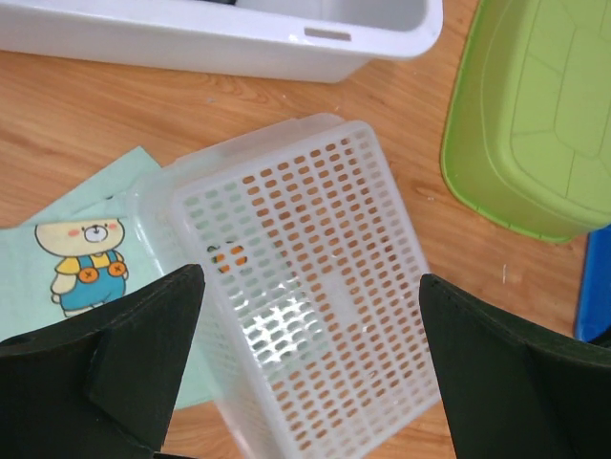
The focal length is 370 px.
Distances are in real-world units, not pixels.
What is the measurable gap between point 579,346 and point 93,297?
37.8cm

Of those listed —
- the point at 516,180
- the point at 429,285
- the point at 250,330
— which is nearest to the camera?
the point at 429,285

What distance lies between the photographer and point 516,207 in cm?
47.8

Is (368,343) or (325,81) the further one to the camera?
(325,81)

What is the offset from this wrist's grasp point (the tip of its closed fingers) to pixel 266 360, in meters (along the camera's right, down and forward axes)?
(-0.035, 0.083, 0.148)

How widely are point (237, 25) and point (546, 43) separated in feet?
1.293

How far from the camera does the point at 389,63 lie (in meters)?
0.467

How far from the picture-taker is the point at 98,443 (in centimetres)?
8.1

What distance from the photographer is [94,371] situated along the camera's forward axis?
0.252 feet

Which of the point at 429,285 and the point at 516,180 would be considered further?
the point at 516,180

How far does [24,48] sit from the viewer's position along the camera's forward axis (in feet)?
1.058

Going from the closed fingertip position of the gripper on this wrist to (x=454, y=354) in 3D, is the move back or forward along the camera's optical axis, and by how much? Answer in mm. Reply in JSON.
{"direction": "back", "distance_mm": 38}

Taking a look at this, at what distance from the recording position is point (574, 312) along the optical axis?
21.77 inches

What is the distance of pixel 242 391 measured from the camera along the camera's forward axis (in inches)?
12.61

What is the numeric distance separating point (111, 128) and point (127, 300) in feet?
1.050

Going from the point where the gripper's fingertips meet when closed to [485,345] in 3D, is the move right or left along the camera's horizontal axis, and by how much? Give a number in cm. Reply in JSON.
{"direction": "right", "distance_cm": 4.4}

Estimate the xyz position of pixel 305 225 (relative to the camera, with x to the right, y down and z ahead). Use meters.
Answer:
(-0.005, -0.007, 0.320)

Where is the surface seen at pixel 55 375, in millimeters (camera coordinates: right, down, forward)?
(-45, 25, 65)

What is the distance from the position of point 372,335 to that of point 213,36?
0.273 metres

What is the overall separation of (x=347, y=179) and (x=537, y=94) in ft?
0.929

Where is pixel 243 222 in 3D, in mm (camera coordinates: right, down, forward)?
(-54, -8, 301)

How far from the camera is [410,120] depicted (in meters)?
0.473

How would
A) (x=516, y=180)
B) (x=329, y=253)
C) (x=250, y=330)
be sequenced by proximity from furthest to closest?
(x=516, y=180)
(x=329, y=253)
(x=250, y=330)

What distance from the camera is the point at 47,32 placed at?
0.289 m

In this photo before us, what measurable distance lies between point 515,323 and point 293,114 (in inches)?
14.70

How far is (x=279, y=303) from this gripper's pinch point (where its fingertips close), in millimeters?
164

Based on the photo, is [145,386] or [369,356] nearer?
[145,386]
